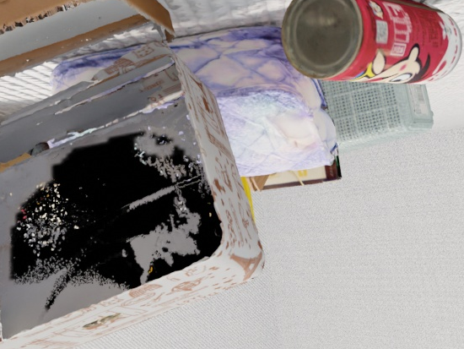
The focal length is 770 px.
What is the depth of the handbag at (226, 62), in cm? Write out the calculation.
Edges: (55, 92), (290, 64)
Actual size ≈ 17.2 cm
Size in the image = √((290 − 55)² + (92 − 64)²) = 237 px
Depth = focal length × actual size ÷ size in the image = 770 × 17.2 ÷ 237 = 55.9 cm
